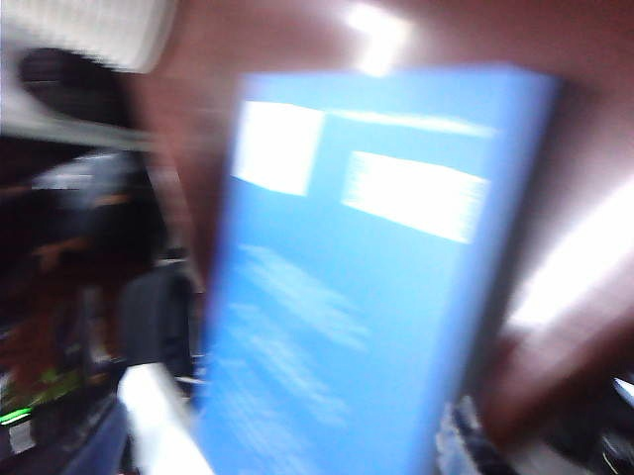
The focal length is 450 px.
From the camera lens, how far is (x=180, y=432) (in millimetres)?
399

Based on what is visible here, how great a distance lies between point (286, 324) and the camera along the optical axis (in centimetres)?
20.2

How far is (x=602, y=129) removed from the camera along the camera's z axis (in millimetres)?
114

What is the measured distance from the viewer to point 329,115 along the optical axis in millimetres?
186

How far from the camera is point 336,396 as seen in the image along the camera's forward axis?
171mm

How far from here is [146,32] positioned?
419 millimetres

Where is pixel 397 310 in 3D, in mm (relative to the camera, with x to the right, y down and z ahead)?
(24, 24, 149)

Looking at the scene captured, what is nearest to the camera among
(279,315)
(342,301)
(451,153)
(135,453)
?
(451,153)

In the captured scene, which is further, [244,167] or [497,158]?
[244,167]

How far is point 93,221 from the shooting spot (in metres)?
0.27

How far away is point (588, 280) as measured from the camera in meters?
0.12

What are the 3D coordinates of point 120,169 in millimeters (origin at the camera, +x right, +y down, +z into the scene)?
(-123, -41, 274)

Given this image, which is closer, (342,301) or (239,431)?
(342,301)

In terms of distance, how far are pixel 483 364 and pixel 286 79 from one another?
15.5 cm

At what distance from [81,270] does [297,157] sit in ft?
8.54

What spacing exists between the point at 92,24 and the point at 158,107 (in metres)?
0.10

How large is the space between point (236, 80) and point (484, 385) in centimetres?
22.9

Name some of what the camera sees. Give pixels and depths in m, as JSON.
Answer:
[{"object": "blue book", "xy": [367, 297], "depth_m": 0.161}]
